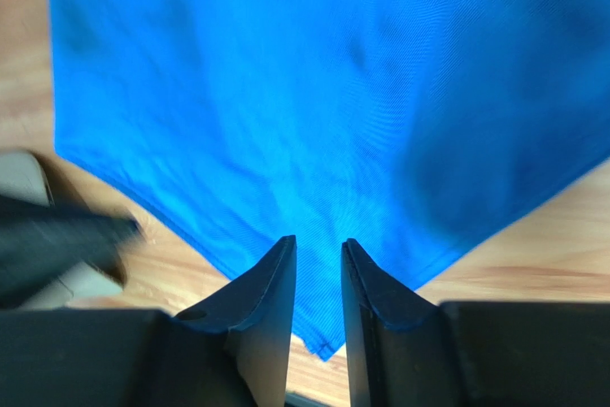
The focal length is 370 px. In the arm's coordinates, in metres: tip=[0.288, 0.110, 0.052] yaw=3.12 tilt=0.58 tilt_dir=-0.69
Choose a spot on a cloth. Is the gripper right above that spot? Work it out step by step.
Cloth: pixel (382, 122)
Going straight down, the gripper lands at: (354, 200)
Offset right in the picture: about 0.011 m
Offset up in the picture: about 0.042 m
Picture right, in the arm's axes = (cos(yaw), sin(yaw)) = (cos(3.12), sin(3.12)) = (-1.000, 0.022)
Picture up, in the arm's axes = (-sin(yaw), cos(yaw)) = (-0.022, -1.000)
Move = offset right * picture right + offset up * picture up = 0.011 * (-1.000, 0.022) + 0.042 * (-0.022, -1.000) = (-0.012, -0.042) m
Target = tip + move = (0.288, 0.110) + (-0.012, -0.042) = (0.276, 0.068) m
Distance to move = sqrt((-0.012)^2 + (-0.042)^2) = 0.044 m
Lined up (within 0.02 m)? 0.044 >= 0.02, so no
